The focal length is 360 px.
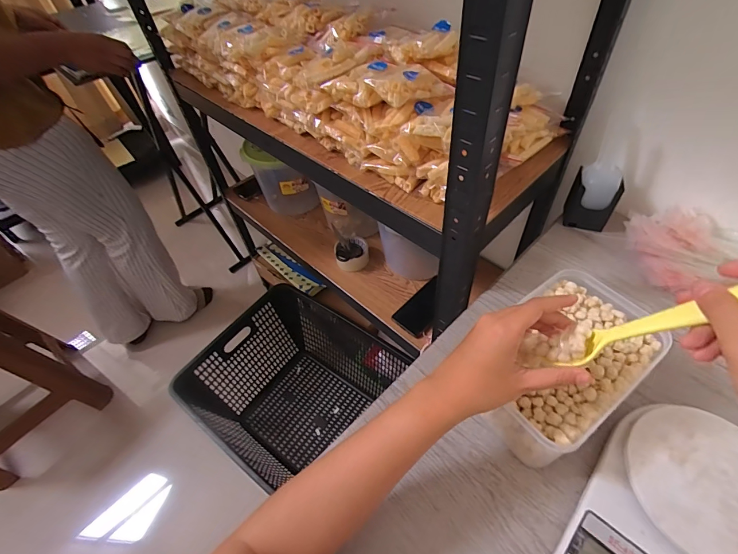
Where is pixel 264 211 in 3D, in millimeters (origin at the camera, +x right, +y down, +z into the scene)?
(-351, -221, 1218)

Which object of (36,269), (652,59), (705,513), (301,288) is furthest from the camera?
(36,269)

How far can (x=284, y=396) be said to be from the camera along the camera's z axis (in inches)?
51.61

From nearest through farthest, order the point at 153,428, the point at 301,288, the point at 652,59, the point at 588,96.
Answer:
the point at 652,59
the point at 588,96
the point at 301,288
the point at 153,428

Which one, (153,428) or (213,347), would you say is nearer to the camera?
(213,347)

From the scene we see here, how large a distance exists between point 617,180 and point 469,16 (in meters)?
0.383

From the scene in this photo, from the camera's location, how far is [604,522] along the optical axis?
0.323 m

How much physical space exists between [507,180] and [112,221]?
4.228 ft

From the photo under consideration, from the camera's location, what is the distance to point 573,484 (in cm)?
36.4

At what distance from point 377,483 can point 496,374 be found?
12.9 centimetres

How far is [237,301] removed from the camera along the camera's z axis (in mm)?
1739

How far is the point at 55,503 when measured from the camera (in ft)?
4.277

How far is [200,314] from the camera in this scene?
1643 millimetres

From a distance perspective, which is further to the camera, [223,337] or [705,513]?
[223,337]

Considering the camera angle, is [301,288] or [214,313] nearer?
[301,288]

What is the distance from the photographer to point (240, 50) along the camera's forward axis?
66.9cm

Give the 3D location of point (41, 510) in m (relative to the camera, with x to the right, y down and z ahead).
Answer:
(-1.135, 0.806, 1.283)

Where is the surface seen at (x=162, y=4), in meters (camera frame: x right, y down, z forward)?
(-0.941, -1.247, 1.646)

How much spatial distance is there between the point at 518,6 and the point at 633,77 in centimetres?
33.7

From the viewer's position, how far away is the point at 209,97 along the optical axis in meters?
0.907

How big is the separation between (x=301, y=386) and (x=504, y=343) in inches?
45.64

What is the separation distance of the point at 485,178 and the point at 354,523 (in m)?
0.350

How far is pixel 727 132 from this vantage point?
46.4cm
